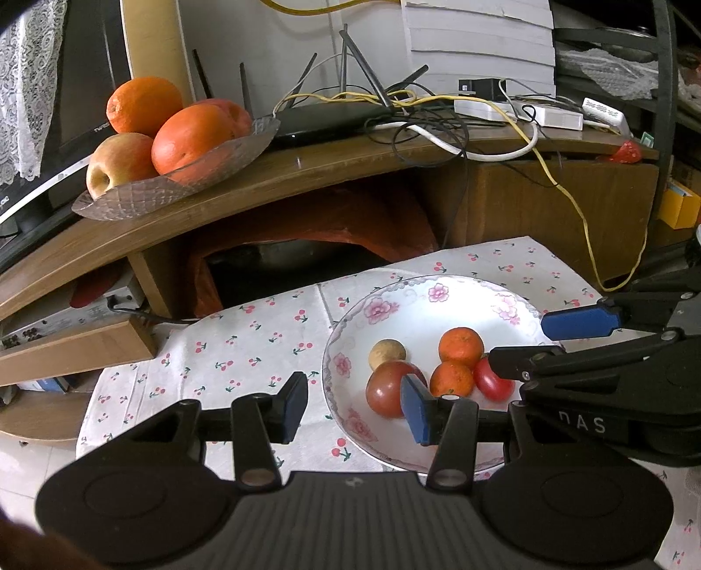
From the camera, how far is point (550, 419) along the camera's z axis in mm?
78

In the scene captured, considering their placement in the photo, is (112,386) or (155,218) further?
(112,386)

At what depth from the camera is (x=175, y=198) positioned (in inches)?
10.22

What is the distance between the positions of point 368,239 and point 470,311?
0.163 m

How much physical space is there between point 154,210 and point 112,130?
0.271 metres

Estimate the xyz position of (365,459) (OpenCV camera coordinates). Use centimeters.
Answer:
(0.9, 10.8, 20.9)

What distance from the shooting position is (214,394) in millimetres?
265

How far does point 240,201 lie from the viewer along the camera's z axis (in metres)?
0.272

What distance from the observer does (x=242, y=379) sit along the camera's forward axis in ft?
0.906

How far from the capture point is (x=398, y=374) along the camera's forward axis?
206mm

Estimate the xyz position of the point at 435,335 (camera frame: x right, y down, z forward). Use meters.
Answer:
(0.071, 0.027, 0.273)

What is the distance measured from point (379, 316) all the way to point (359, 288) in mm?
70

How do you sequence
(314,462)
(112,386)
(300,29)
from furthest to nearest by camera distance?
(300,29) → (112,386) → (314,462)

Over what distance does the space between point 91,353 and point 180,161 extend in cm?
24.2

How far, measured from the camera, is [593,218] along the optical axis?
1.293 ft

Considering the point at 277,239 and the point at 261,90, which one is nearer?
the point at 277,239

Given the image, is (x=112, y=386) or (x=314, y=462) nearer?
(x=314, y=462)

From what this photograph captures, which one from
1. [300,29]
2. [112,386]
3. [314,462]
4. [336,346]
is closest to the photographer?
[314,462]

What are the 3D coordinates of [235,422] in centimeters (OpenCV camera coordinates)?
(-3.3, 3.3, 8.3)

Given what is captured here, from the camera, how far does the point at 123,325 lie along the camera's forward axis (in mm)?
272

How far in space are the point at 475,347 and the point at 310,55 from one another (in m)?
0.624

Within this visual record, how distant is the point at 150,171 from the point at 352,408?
0.894 feet

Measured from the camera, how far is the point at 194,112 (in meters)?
0.225
